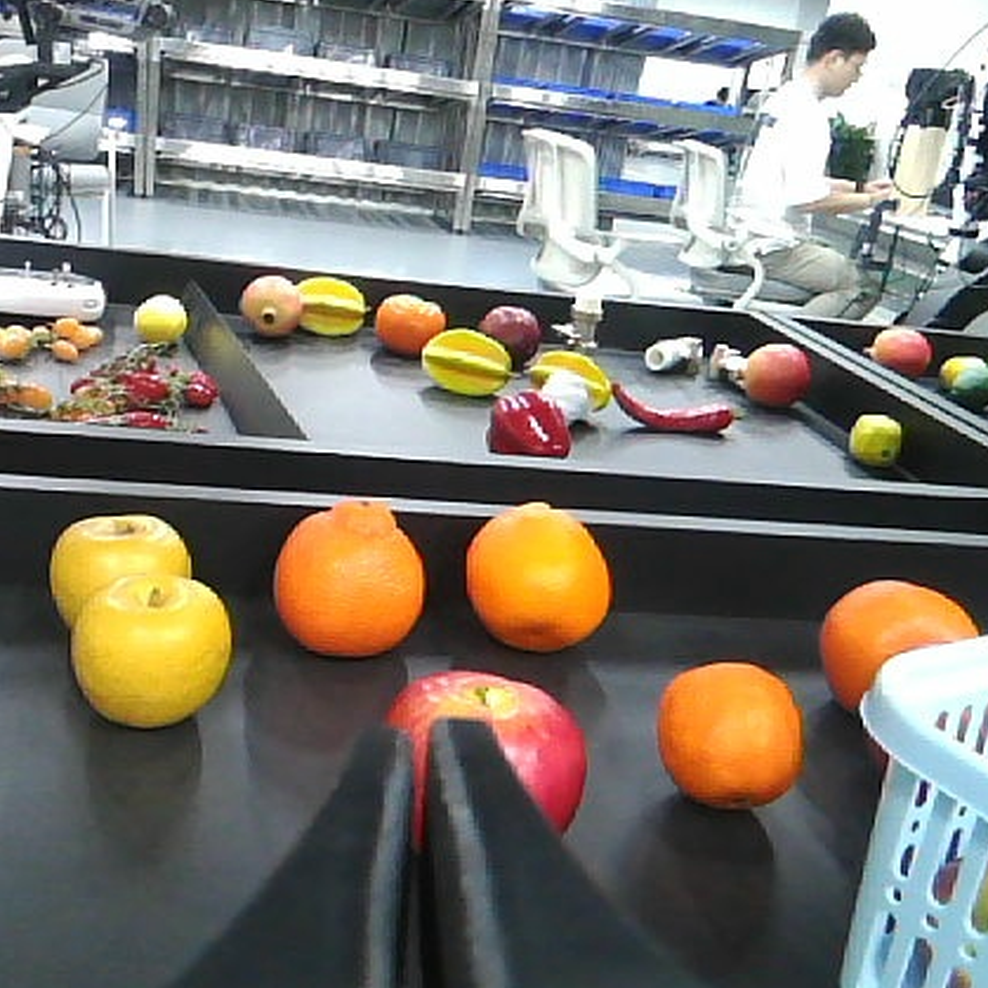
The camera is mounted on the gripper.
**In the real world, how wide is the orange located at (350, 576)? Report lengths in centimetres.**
approx. 9.1 centimetres

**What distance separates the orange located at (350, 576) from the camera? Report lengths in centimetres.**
approx. 69.6 centimetres

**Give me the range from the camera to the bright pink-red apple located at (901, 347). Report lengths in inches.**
approx. 64.0 inches

